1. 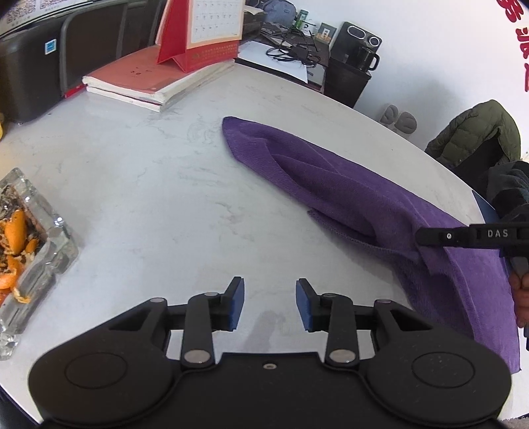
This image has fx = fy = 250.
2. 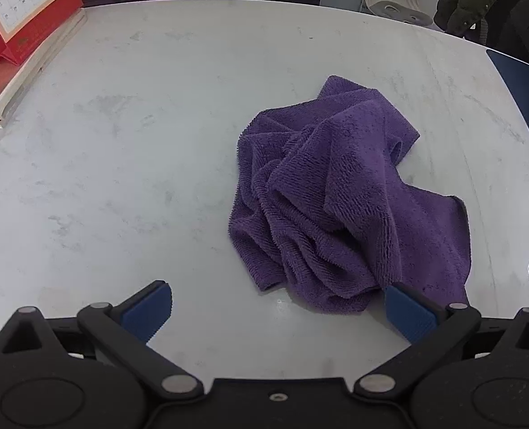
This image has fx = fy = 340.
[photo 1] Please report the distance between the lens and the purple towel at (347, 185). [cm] Estimated at 26.4 centimetres.
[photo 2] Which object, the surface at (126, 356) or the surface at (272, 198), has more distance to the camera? The surface at (272, 198) is further.
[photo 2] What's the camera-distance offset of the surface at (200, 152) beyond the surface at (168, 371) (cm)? Looks like 24.6 centimetres.
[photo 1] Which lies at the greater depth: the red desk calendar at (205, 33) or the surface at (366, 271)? The red desk calendar at (205, 33).
